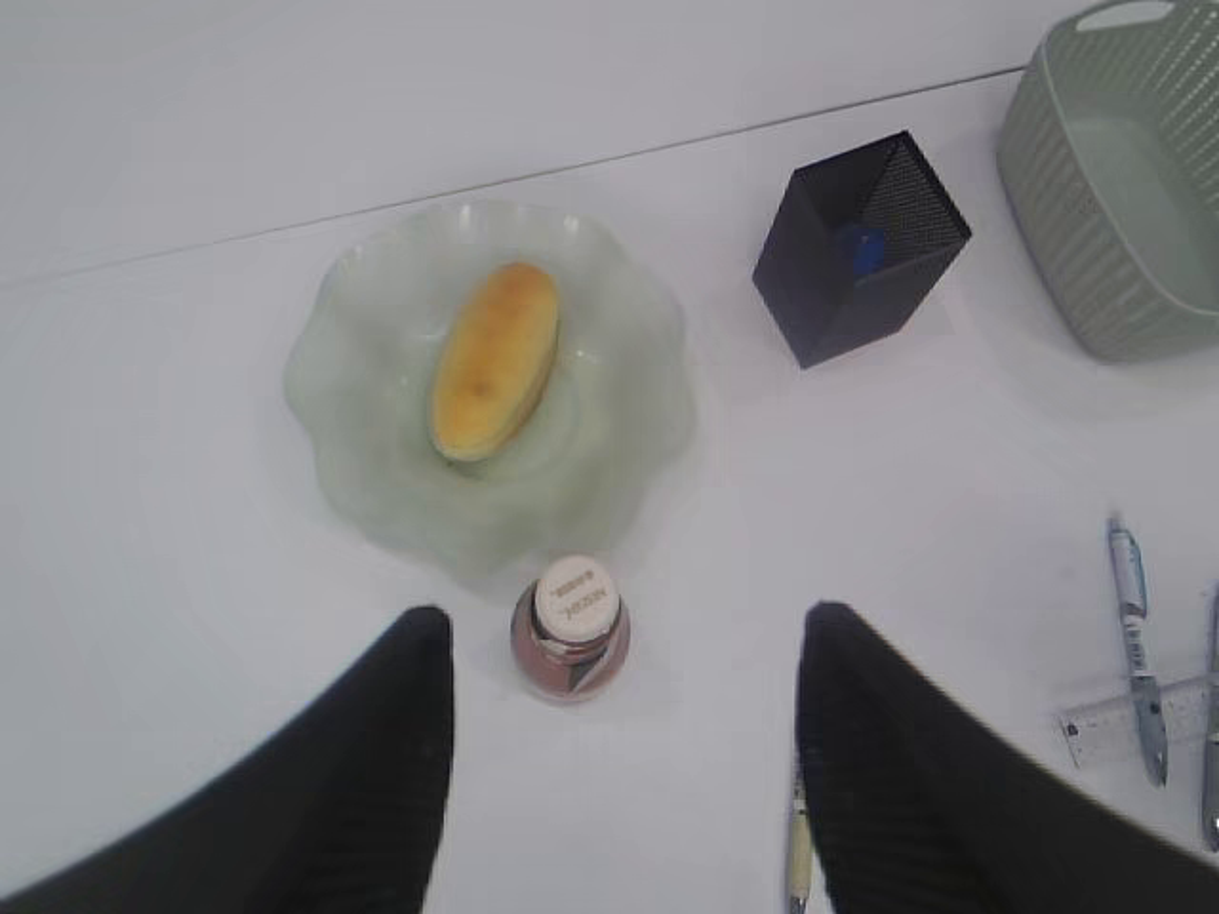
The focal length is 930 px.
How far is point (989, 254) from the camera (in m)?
0.611
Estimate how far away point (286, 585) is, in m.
0.510
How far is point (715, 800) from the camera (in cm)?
48.5
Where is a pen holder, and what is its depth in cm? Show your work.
Pixel: (869, 229)
Opposite edges: (764, 296), (947, 194)
Apparent size = sqrt((947 - 764)^2 + (296 - 194)^2) = 210 px
Physical size ≈ 12.1 cm
Depth = focal length * physical size / apparent size = 930 * 12.1 / 210 = 53.6 cm
